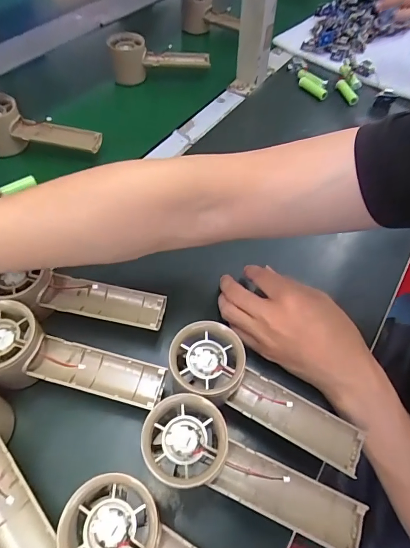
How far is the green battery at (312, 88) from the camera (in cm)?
58.8
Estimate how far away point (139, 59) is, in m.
0.558
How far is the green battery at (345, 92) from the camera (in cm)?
58.5
